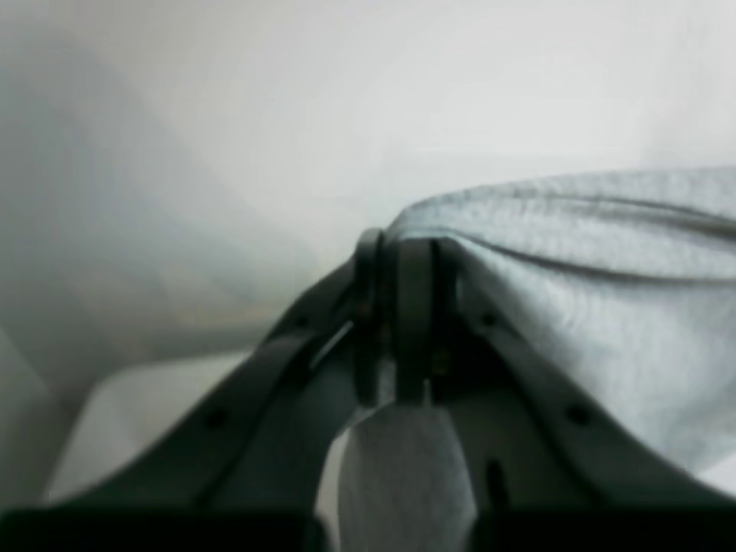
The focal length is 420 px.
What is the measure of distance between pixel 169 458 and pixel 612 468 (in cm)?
5.9

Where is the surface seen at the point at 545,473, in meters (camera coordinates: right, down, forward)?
(0.026, 0.028, 0.058)

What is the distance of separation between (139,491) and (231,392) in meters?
0.019

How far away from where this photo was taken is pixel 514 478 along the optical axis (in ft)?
0.221

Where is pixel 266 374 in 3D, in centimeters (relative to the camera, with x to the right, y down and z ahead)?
(-1.7, 1.7, 7.2)

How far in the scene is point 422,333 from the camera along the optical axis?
0.313ft

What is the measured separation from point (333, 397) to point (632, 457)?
0.057m

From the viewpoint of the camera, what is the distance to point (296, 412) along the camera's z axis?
0.248 ft

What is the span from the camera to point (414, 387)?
0.327 feet

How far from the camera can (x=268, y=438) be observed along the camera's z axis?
0.065 meters

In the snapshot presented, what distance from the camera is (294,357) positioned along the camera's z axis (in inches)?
2.98

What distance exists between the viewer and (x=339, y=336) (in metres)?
0.087

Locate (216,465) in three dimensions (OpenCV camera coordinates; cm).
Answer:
(-2.0, 2.5, 5.6)

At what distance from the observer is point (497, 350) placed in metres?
0.075

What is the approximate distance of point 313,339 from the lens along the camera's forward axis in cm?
8.2
